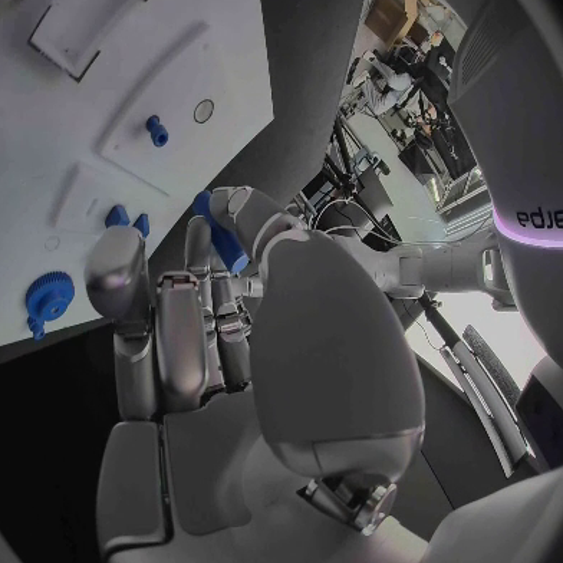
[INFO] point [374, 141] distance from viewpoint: 257.4 cm
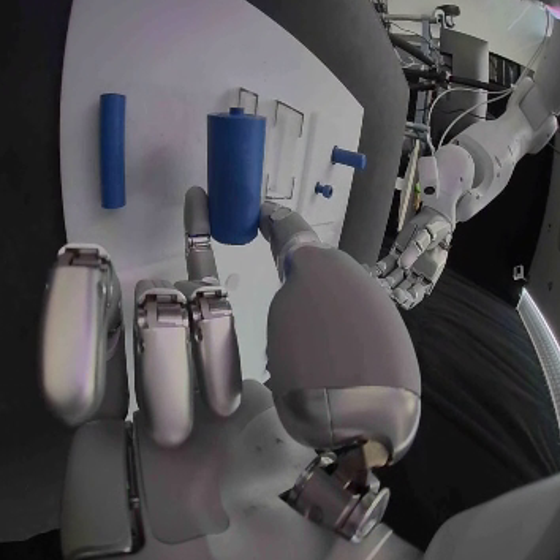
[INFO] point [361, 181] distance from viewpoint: 38.3 cm
